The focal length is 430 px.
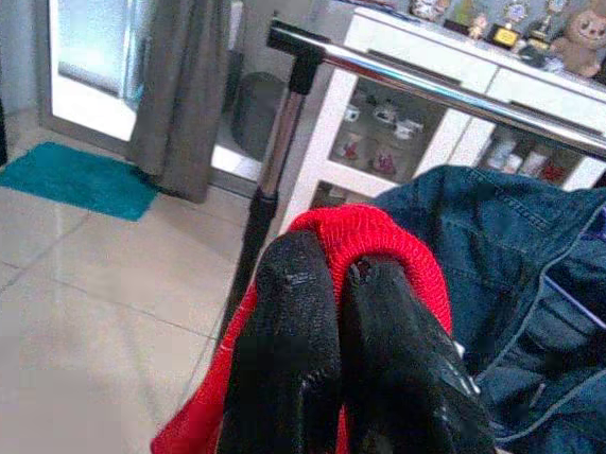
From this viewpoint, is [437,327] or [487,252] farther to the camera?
[487,252]

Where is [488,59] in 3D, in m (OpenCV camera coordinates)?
(0.421, -0.379, 0.965)

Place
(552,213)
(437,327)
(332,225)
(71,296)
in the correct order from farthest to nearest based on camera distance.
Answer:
(71,296), (552,213), (332,225), (437,327)

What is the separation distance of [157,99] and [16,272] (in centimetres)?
62.5

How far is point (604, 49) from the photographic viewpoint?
1.153m

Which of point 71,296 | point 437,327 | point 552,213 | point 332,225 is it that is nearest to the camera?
point 437,327

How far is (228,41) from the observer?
1.256 m

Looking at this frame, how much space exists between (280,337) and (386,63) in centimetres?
37.0

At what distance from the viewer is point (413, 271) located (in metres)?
0.084

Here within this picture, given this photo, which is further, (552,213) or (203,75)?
(203,75)

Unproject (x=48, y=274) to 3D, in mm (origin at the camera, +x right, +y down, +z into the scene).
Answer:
(-690, 128, 1141)

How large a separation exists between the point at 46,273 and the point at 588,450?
1.213m

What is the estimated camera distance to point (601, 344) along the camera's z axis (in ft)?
1.457

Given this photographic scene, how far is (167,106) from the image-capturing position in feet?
4.288

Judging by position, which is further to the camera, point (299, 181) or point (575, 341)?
point (299, 181)

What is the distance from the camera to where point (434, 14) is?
3.809 feet

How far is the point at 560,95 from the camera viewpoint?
3.196 ft

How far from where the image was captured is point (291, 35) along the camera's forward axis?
0.388 m

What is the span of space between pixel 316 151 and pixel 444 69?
36.6cm

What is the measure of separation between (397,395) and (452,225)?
1.699ft

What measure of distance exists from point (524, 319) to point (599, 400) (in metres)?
0.098

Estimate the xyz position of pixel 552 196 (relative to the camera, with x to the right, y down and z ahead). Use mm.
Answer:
(272, -33, 470)

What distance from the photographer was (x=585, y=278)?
47.1 centimetres
